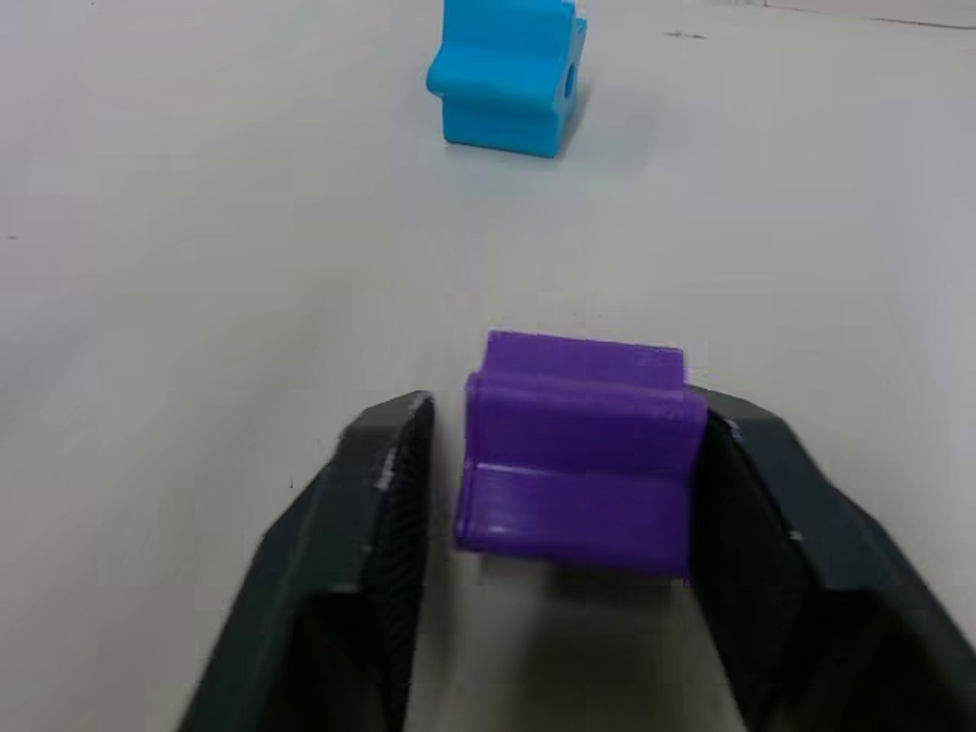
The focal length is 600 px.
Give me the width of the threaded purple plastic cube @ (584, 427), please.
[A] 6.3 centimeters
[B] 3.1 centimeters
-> B
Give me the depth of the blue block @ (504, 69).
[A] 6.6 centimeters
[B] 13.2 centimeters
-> B
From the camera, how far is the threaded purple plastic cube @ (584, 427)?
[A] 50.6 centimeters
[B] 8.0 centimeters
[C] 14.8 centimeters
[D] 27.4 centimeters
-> B
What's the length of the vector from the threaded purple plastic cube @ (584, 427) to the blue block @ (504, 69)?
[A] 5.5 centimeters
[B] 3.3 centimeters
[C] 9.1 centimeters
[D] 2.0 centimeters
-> C
